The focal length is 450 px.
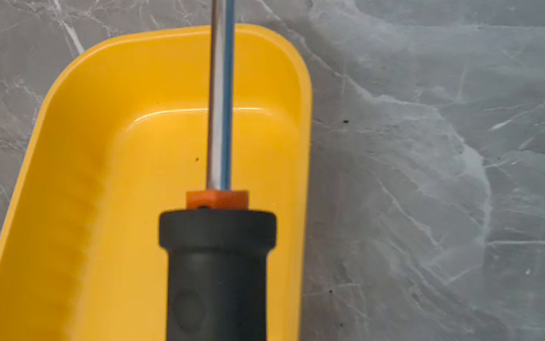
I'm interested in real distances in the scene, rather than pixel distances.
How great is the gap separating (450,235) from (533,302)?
0.045 m

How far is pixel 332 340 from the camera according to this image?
0.785 ft

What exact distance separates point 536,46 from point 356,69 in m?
0.101

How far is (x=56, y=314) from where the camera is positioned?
25.8cm

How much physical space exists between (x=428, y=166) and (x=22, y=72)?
332 millimetres

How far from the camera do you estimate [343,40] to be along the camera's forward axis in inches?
12.19

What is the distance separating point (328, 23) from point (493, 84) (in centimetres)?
11.0

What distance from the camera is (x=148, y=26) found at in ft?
1.171

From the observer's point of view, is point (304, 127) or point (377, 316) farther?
point (377, 316)

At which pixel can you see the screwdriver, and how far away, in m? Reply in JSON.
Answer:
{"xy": [218, 303], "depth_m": 0.083}

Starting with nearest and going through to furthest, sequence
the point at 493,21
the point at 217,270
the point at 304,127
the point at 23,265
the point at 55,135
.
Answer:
the point at 217,270 → the point at 304,127 → the point at 23,265 → the point at 55,135 → the point at 493,21

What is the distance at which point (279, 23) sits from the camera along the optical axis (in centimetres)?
32.7

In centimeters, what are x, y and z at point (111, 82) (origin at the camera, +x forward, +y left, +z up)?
(28.4, 10.6, 5.4)

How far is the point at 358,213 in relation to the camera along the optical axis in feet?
0.858

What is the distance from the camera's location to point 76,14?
0.382m

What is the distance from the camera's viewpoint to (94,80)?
27.7cm

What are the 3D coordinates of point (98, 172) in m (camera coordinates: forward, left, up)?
(0.297, 0.120, -0.001)

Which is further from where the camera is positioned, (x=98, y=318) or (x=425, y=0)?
(x=425, y=0)

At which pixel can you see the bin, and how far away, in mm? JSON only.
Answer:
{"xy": [85, 295], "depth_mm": 273}
